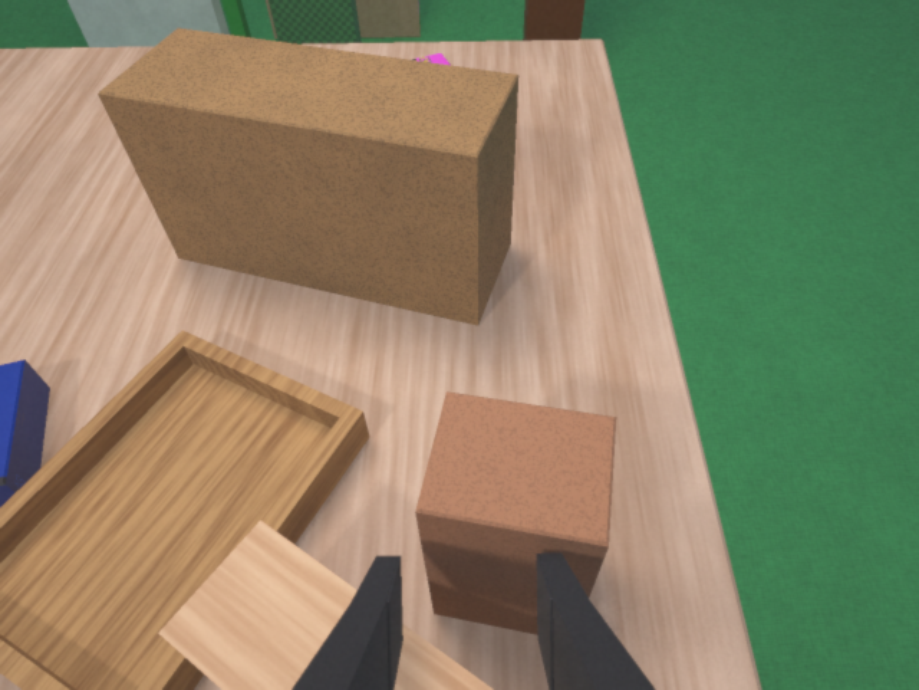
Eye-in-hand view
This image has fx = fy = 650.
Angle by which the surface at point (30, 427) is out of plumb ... 0°
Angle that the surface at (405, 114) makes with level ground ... 0°
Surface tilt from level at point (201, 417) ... 0°
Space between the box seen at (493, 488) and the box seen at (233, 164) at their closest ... 9.8 cm
